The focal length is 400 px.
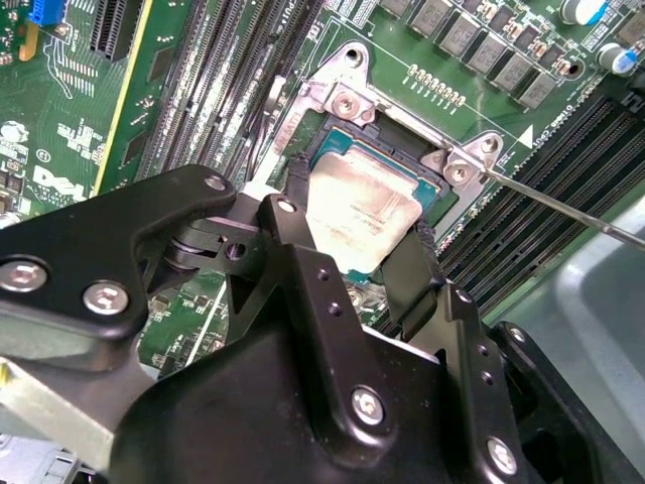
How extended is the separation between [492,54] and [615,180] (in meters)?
0.07

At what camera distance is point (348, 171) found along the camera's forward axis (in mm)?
138

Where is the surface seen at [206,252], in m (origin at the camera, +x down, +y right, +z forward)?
(0.003, -0.030, 0.105)

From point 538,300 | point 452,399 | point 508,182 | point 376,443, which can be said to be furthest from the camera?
point 538,300

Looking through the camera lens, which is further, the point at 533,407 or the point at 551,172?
the point at 551,172

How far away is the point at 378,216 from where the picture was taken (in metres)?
0.15

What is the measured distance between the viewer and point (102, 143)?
146 mm

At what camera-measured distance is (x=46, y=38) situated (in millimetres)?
126

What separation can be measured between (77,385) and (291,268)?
0.139 feet

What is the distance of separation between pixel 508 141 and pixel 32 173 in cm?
17.8

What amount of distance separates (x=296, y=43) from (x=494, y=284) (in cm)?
12.5

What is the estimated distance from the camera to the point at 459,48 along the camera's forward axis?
11.7cm

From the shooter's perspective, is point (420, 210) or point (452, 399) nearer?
point (452, 399)

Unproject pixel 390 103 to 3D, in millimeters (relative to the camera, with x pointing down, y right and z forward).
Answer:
(-44, 23, 130)

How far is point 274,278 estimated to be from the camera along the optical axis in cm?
9.1

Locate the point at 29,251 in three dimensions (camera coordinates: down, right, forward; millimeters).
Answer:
(2, -46, 63)

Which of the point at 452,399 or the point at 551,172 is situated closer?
the point at 452,399

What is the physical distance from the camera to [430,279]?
0.12m

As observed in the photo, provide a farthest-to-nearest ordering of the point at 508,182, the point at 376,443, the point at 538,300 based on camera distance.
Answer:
the point at 538,300 → the point at 508,182 → the point at 376,443

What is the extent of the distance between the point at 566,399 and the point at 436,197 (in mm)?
77

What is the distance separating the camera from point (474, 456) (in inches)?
2.55

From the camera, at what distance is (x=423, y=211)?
14.9 cm

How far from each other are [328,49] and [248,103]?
3.1 cm
